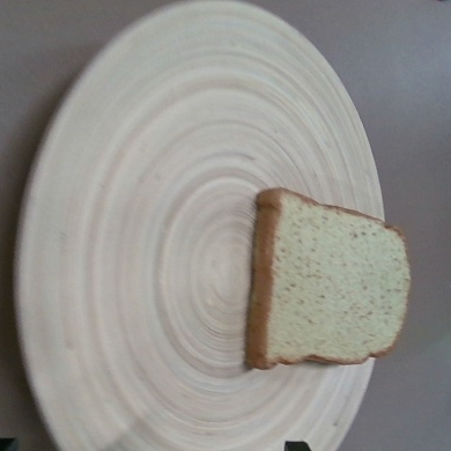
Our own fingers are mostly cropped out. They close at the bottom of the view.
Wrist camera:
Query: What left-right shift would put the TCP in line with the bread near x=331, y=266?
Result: Lining my fingers up with the bread near x=331, y=266 takes a sideways move of 11.3 centimetres right.
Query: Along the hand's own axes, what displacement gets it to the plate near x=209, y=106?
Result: The hand-frame displacement from the fingertips to the plate near x=209, y=106 is 2.6 centimetres right, 15.1 centimetres up and 10.0 centimetres forward.
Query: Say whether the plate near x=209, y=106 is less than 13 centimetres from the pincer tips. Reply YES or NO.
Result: NO
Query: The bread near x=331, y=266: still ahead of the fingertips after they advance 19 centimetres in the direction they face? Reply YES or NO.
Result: NO
